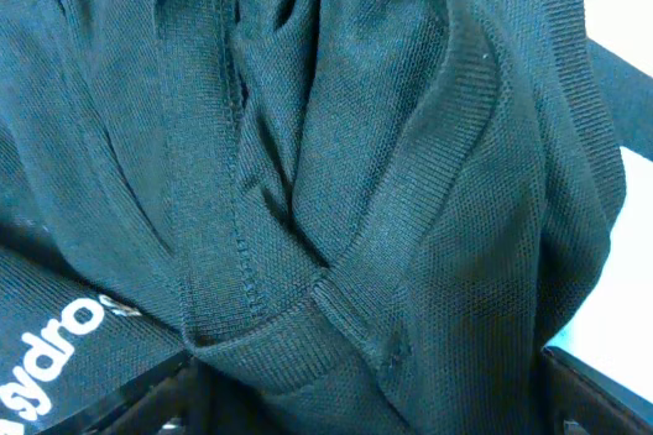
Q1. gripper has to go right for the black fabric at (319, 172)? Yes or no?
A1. No.

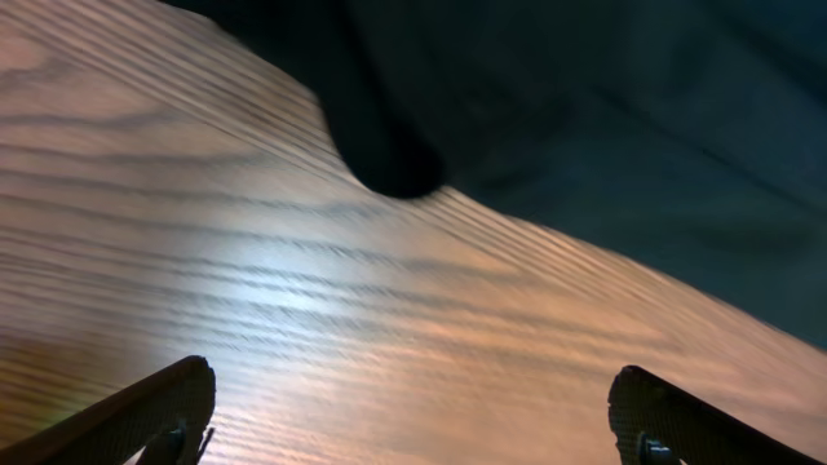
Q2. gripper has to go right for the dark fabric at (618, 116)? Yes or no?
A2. Yes.

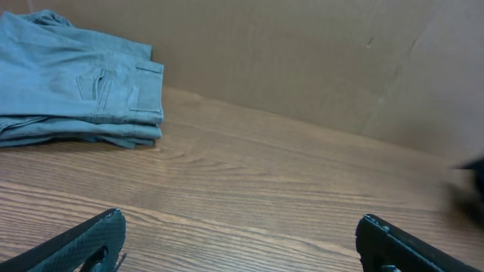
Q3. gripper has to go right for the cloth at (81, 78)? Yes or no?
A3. No.

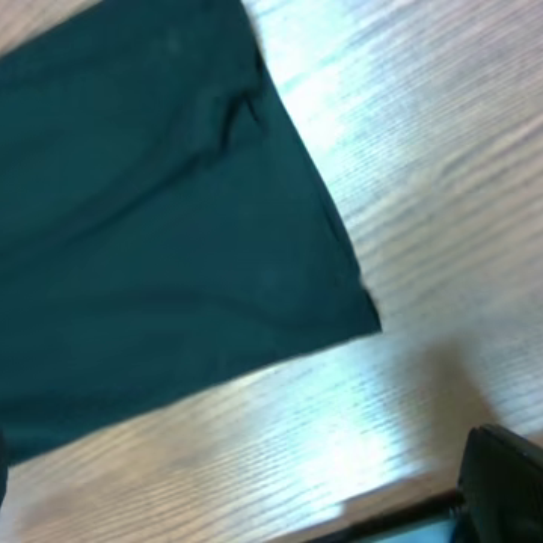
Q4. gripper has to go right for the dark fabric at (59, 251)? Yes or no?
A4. No.

